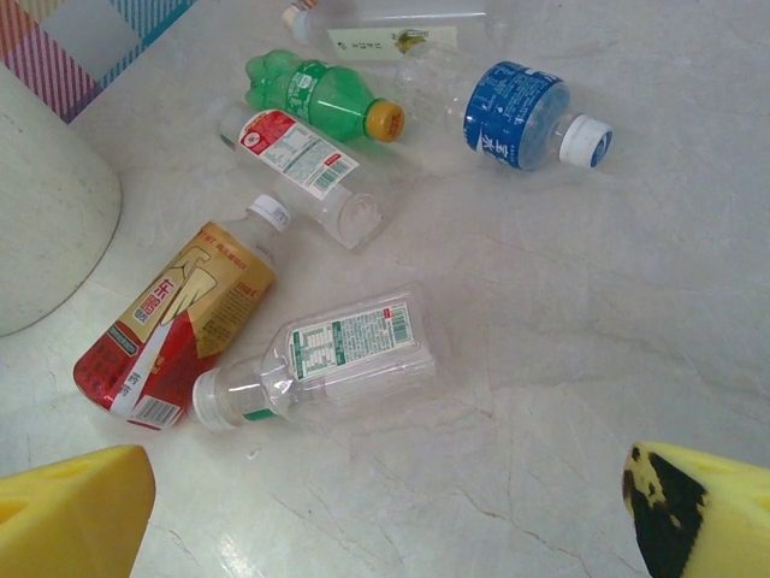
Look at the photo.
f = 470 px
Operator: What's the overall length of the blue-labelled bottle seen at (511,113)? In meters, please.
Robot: About 0.163 meters, I think.
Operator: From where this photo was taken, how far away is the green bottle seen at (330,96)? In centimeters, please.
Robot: Looks like 37.4 centimeters.
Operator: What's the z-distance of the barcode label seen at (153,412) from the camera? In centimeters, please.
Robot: Approximately 31.2 centimeters.
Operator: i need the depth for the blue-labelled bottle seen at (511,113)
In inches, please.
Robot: The depth is 11.9 inches.
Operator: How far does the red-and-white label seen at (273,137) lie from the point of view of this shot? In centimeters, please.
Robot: Its depth is about 36.2 centimeters.
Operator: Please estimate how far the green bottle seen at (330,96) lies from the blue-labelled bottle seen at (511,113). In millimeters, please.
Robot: The distance is about 149 millimeters.
